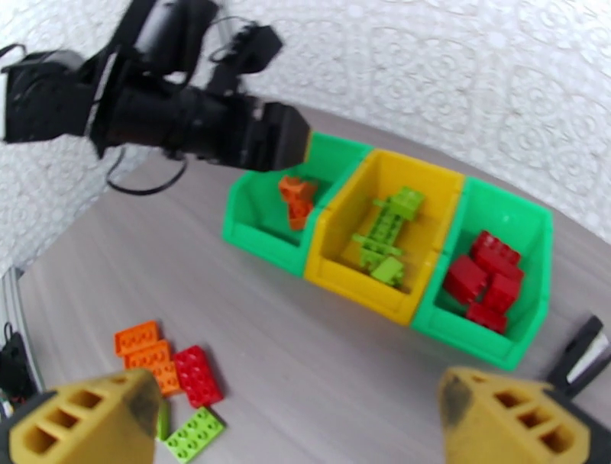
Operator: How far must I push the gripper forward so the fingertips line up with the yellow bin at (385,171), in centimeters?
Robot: 32.3 centimeters from the fingertips.
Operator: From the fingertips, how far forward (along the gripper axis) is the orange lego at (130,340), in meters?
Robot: Roughly 0.174 meters.
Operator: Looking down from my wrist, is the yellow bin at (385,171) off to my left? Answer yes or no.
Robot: No.
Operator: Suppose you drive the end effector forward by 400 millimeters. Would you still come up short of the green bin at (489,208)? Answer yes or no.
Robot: No.
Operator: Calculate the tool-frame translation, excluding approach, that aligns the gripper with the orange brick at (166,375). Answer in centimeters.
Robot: You'd move 14.6 centimeters to the left and 18.0 centimeters down.
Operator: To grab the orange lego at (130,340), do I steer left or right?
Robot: left
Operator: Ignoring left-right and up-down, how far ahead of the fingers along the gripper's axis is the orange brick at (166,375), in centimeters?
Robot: Around 13.1 centimeters to go.
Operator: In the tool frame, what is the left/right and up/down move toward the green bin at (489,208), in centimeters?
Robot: In gripper coordinates, pointing the fingers straight at the green bin at (489,208) calls for a shift of 21.8 centimeters to the right and 3.9 centimeters down.
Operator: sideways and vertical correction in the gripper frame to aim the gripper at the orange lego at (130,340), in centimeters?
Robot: In the end effector's frame, pointing the fingers straight at the orange lego at (130,340) calls for a shift of 21.1 centimeters to the left and 17.9 centimeters down.
